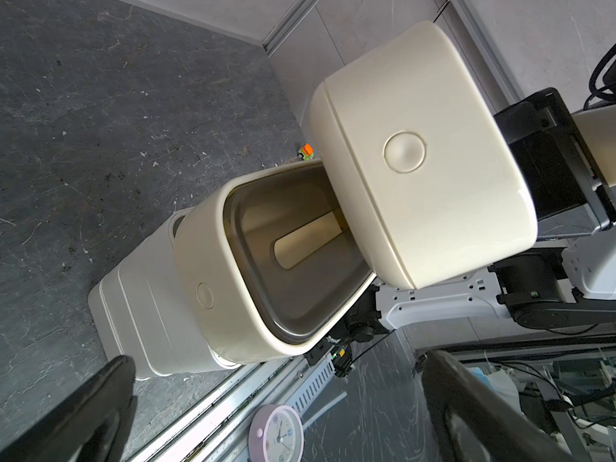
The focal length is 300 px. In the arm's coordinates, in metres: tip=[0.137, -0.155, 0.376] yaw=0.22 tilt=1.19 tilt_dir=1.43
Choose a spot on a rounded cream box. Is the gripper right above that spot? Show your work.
Rounded cream box: at (205, 281)
Where the gripper would land: (57, 403)
Offset right in the picture: about 0.015 m
Offset up in the picture: about 0.057 m
Picture right, in the arm's axes = (cos(yaw), sin(yaw)) = (cos(0.22), sin(0.22)) = (0.976, 0.218)
Picture up, in the arm's axes = (-sin(yaw), cos(yaw)) = (-0.218, 0.976)
Move = offset right * picture right + offset up * picture up = 0.015 * (0.976, 0.218) + 0.057 * (-0.218, 0.976) = (0.002, 0.059) m
Goal = tip + move = (0.137, -0.155) + (0.002, 0.059) = (0.139, -0.096) m
Length of the move = sqrt(0.002^2 + 0.059^2) = 0.059 m
Lined up (within 0.02 m)? 0.059 >= 0.02, so no
